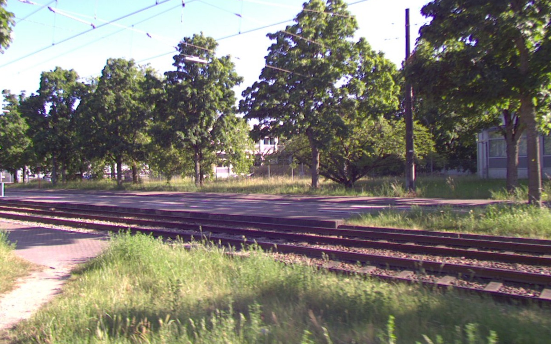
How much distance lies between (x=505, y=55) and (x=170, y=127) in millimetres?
34614

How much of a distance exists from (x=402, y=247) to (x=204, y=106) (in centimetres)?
2772

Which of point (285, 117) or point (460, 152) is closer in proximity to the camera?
point (285, 117)

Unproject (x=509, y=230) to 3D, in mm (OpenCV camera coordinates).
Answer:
(5450, 1340, 11335)

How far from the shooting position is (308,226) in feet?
45.1

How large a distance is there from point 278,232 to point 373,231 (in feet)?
8.69

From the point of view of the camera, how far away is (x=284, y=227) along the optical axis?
44.3 feet

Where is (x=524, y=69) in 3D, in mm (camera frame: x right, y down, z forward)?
(6331, -2560, 12353)

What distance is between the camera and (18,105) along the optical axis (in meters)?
50.9

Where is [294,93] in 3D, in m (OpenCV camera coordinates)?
(1.28, -5.28, 31.72)

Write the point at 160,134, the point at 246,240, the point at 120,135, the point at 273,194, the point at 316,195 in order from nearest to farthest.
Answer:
the point at 246,240 < the point at 316,195 < the point at 273,194 < the point at 160,134 < the point at 120,135

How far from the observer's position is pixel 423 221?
12828 mm

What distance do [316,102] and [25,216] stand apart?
61.0ft

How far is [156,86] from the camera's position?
3730 centimetres

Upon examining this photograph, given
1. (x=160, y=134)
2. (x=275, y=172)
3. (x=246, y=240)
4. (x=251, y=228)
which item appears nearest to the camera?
(x=246, y=240)

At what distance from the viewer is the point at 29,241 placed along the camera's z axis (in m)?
9.57

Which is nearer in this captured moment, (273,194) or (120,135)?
(273,194)

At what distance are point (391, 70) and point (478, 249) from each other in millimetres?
21989

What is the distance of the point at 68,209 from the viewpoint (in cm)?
2073

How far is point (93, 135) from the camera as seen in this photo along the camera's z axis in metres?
44.9

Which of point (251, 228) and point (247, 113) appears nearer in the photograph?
point (251, 228)

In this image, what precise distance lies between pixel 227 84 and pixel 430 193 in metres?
18.1

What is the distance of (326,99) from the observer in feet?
105
